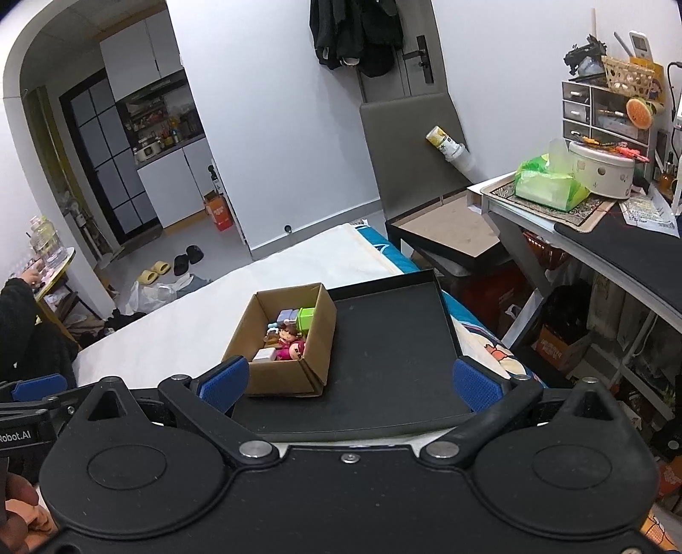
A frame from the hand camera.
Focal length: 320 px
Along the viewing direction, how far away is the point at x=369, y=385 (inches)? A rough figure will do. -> Around 20 in
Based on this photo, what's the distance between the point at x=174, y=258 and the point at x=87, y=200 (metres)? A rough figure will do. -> Around 1.62 m
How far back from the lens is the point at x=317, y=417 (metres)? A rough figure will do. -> Around 0.47 m
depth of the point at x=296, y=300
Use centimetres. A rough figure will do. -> Around 62 cm
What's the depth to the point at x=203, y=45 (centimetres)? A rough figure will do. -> Around 115 cm
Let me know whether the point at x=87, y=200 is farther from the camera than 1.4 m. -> Yes
